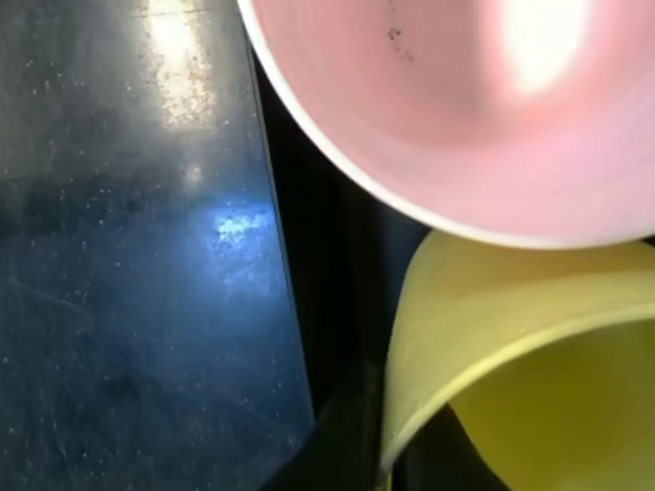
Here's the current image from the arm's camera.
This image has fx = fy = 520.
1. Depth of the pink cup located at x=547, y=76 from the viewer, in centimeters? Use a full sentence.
The z-distance from the camera to the pink cup located at x=547, y=76 is 12.8 cm.
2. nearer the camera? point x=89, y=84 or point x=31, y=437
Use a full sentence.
In this photo, of point x=89, y=84 and point x=31, y=437, the one closer to the camera is point x=89, y=84.
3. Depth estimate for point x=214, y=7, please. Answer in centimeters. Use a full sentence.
The z-distance from the camera to point x=214, y=7 is 14.7 cm.
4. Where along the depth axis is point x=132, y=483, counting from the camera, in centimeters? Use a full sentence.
Measured from the camera, point x=132, y=483 is 19.2 cm away.
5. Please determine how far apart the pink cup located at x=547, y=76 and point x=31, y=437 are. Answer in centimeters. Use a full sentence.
Point x=31, y=437 lies at a distance from the pink cup located at x=547, y=76 of about 20.4 cm.
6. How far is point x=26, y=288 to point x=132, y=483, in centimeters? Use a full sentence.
Measured in 3D, the distance from point x=26, y=288 to point x=132, y=483 is 7.9 cm.
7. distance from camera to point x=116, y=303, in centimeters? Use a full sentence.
The z-distance from the camera to point x=116, y=303 is 17.4 cm.
